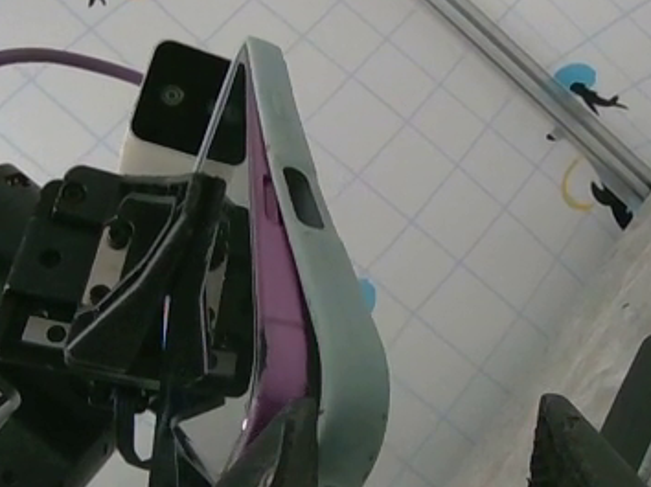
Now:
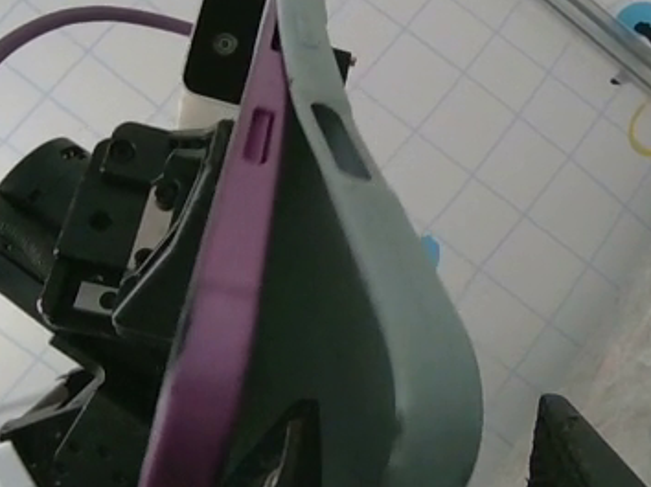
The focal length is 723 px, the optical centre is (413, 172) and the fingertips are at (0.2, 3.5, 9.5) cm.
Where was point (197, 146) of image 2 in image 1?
[156, 192]
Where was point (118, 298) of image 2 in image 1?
[71, 332]
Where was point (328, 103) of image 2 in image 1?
[297, 167]
